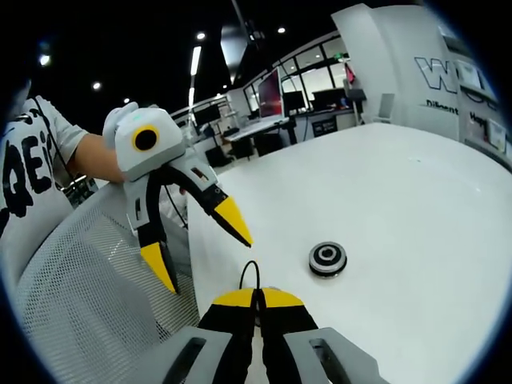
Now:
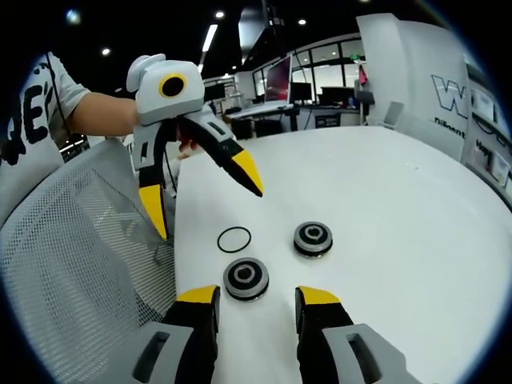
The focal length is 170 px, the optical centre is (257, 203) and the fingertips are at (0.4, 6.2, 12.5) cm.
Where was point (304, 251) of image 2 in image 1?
[320, 273]
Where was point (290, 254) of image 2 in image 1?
[306, 278]
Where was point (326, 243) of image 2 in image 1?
[340, 262]
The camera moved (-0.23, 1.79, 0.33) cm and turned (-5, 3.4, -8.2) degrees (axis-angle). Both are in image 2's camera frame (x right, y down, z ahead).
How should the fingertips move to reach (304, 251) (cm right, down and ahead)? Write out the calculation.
Match in image 1: (320, 273)
Lens distortion: too large to triangulate
Depth ≈ 16.5 cm
Right of the camera ≈ 4.8 cm
Down from the camera ≈ 4.9 cm
Offset = (right, down, depth) − fingertips = (4.8, 4.9, 16.5) − (0.4, 6.2, 12.5) = (4.4, -1.3, 4.0) cm
Between the fingers? no
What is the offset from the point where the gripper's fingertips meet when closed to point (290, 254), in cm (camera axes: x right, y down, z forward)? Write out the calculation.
Match in image 1: (306, 278)
Lens distortion: too large to triangulate
Depth ≈ 17.8 cm
Right of the camera ≈ 3.5 cm
Down from the camera ≈ 5.6 cm
Offset = (right, down, depth) − fingertips = (3.5, 5.6, 17.8) − (0.4, 6.2, 12.5) = (3.1, -0.6, 5.3) cm
Between the fingers? no
